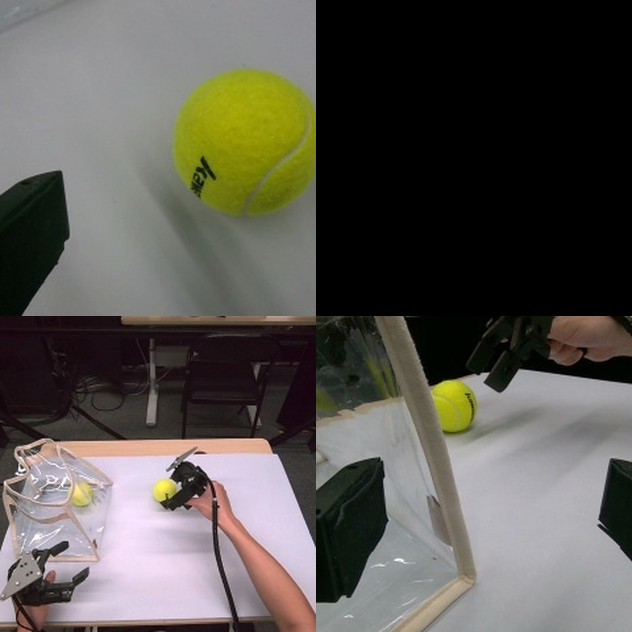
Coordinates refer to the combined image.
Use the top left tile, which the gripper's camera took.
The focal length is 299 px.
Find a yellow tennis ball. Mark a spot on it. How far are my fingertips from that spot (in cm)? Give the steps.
Where the fingertips would meet: pixel (207, 181), depth ≈ 11.2 cm
Yellow tennis ball: pixel (248, 142), depth ≈ 10.4 cm
Ahead = object depth - fingertip depth = 10.4 - 11.2 = -0.8 cm
Right of the fingertips ≈ 1.4 cm
Down from the fingertips ≈ -1.4 cm
Total distance = sqrt(ahead^2 + right^2 + down^2) = sqrt((-0.8)^2 + 1.4^2 + (-1.4)^2) = 2.1 cm
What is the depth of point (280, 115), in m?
0.10
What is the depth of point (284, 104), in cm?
10.7
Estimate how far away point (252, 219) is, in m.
0.16
